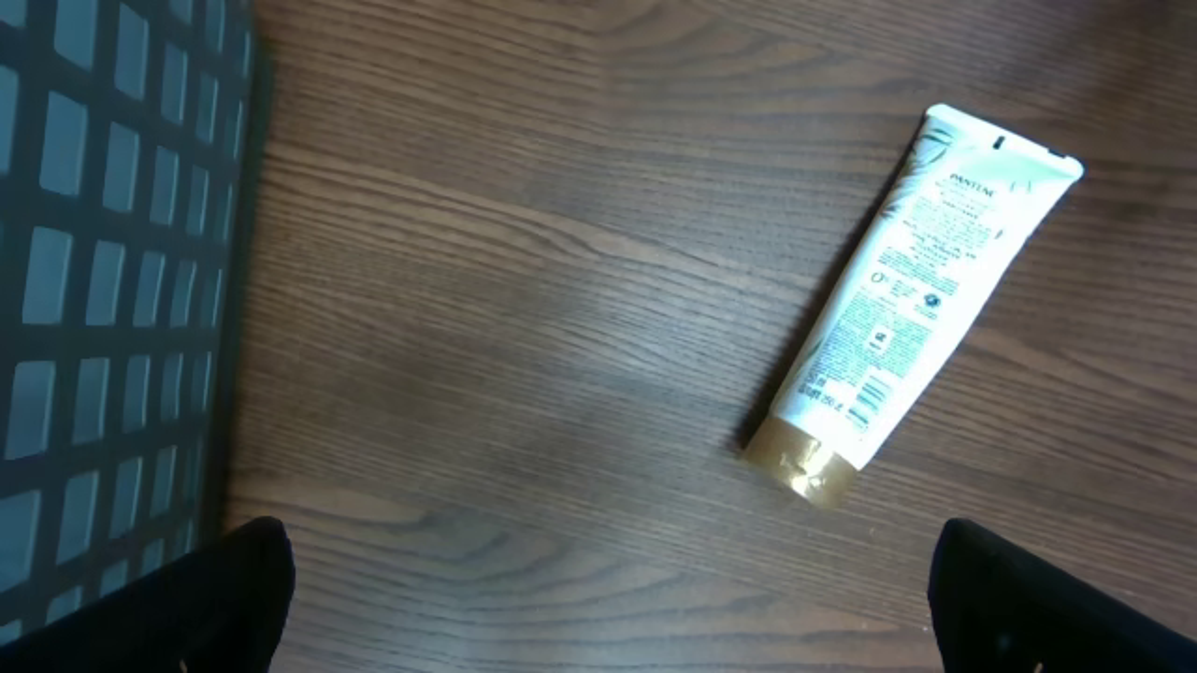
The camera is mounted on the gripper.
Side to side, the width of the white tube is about 2.4 inches.
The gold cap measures 1.0 inches across.
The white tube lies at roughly 11.3 inches from the camera.
